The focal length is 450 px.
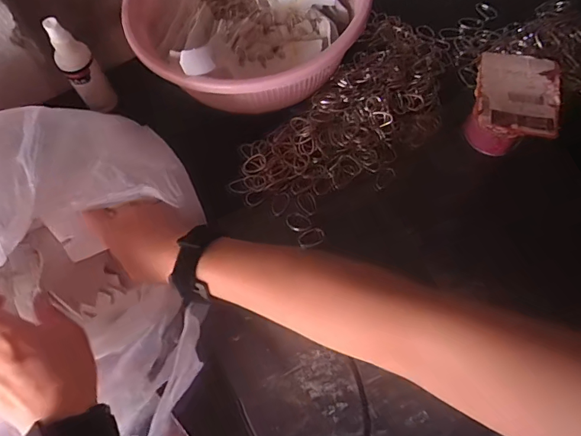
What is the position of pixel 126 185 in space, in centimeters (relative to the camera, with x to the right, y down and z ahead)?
(-14.2, -2.9, 39.0)

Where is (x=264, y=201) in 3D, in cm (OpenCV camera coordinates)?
(-3.0, -1.9, 50.7)

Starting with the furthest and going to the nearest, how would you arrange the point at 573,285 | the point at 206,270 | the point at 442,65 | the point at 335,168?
the point at 573,285
the point at 442,65
the point at 335,168
the point at 206,270

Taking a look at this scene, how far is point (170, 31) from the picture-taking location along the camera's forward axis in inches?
21.46

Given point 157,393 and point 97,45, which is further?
point 97,45

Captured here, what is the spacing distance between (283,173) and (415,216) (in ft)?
0.534

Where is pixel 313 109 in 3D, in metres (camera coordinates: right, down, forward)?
(0.027, -0.128, 0.522)

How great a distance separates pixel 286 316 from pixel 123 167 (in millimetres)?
191

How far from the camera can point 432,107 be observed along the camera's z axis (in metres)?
0.541

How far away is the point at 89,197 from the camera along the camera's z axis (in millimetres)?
385

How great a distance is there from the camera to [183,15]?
548 millimetres

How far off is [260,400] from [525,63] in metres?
0.434

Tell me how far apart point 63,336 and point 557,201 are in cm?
67.4

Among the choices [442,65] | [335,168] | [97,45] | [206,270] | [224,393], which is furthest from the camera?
[97,45]

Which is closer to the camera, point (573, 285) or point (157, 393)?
point (157, 393)

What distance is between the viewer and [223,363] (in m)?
0.433

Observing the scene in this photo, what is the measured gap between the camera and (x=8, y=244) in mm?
351

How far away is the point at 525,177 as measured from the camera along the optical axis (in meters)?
0.697

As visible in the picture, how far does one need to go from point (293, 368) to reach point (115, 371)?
0.527ft

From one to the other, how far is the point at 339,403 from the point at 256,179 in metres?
0.247

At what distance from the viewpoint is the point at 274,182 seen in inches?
20.19

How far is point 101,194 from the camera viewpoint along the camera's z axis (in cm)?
38.6

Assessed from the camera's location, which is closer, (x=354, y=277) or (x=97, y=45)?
(x=354, y=277)
